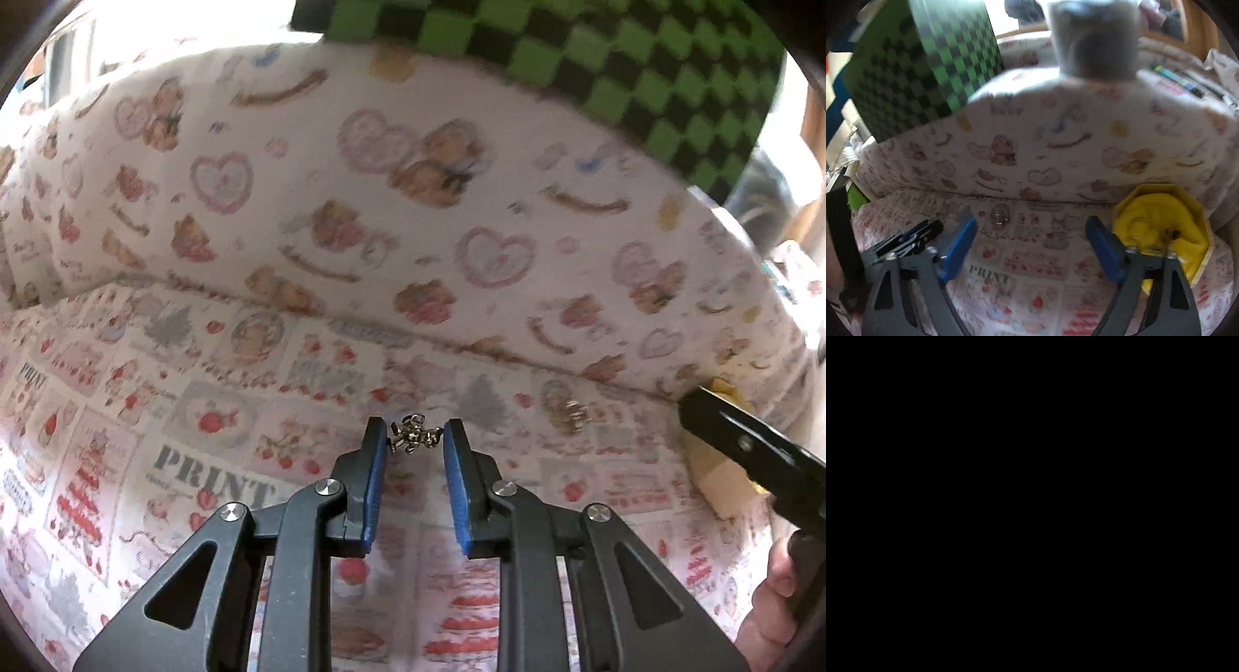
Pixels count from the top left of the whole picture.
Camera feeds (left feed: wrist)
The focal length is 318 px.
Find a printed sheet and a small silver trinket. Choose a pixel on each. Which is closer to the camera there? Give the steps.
Printed sheet: pixel (207, 465), depth ≈ 9.8 cm
Small silver trinket: pixel (414, 438), depth ≈ 12.7 cm
Compare the depths: 9.8 < 12.7
Closer: printed sheet
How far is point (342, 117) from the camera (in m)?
0.091
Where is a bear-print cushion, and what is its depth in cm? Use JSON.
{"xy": [414, 207], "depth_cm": 11.9}
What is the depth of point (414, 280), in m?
0.147
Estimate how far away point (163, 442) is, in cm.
9.7
